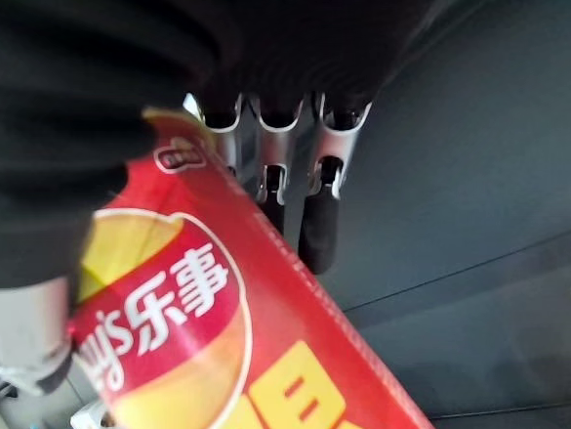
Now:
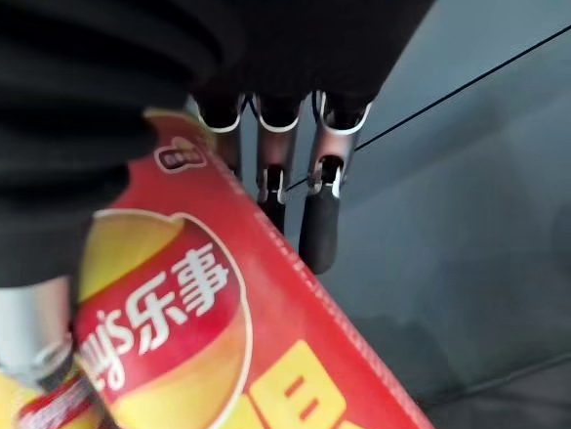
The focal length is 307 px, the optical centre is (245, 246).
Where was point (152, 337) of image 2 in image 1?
moved
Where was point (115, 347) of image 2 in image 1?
moved
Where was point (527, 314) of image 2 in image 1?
out of view
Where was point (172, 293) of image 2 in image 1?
moved
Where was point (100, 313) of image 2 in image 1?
moved
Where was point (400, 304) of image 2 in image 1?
[523, 356]
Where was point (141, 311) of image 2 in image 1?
moved
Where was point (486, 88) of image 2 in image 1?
out of view
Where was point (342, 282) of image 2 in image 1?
[479, 337]
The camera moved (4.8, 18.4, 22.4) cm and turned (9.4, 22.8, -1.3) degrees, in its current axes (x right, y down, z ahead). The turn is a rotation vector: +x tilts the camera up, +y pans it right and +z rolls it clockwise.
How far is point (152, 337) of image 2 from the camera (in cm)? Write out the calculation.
Same point in image 1: it moved, so can't triangulate
Depth ≈ 7.1 cm
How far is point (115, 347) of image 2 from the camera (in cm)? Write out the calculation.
Same point in image 1: it moved, so can't triangulate
Depth ≈ 7.3 cm
